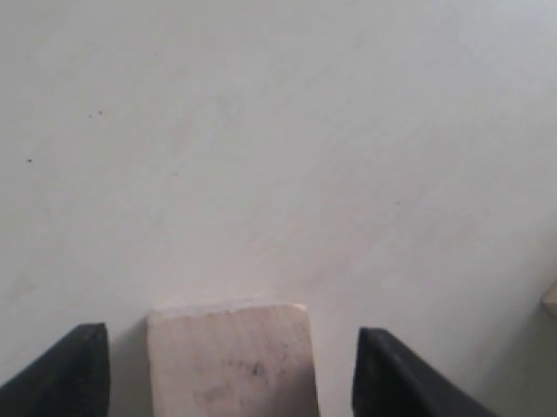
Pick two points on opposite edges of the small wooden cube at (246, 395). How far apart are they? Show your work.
True size ≈ 3.7 cm
Endpoints: (154, 405), (315, 388)
Size in the image = √((315 − 154)² + (405 − 388)²) = 162 px
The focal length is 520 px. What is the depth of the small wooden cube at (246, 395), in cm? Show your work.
Distance from the camera = focal length × true size / size in the image = 520 × 3.7 / 162 = 11.9 cm
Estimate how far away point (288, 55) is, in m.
0.174
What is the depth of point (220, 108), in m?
0.169
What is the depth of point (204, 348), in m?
0.122
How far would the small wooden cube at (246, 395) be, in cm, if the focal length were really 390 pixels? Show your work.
Distance from the camera = focal length × true size / size in the image = 390 × 3.7 / 162 = 8.9 cm
